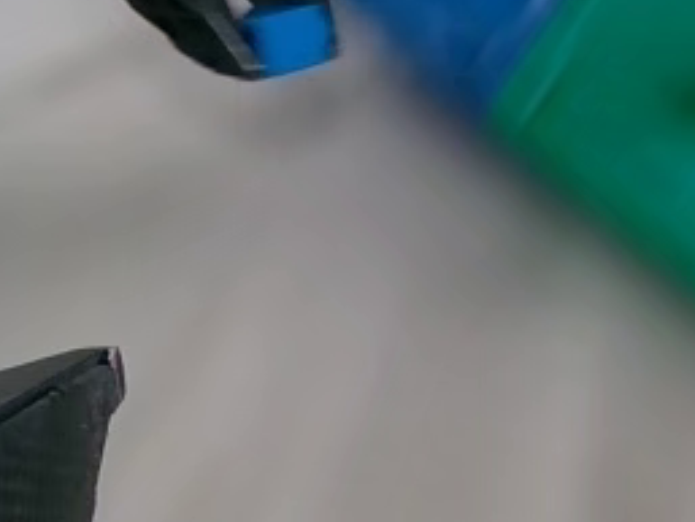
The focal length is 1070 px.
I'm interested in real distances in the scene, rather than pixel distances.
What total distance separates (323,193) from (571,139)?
78 millimetres

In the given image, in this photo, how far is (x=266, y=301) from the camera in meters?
0.281

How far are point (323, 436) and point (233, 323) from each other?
0.153 ft

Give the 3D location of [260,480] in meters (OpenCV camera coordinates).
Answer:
(-0.018, 0.047, 0.230)

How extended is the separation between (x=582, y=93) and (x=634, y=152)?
0.027 metres

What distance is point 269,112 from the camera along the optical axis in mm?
367

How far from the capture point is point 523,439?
240mm

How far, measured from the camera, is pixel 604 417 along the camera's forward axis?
0.245 m

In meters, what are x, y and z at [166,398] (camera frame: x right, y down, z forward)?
(-0.042, 0.032, 0.252)

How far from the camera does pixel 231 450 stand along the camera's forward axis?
0.238 metres

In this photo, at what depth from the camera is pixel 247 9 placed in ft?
1.036

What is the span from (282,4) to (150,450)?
0.459 feet

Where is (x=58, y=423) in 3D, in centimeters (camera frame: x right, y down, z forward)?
(-2.1, 1.2, 8.1)

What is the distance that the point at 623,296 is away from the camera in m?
0.282

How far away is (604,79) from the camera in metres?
0.308

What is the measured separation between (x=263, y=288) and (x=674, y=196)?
0.109 m

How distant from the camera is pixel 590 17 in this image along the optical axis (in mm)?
295

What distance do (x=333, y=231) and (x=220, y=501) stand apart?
0.103 metres
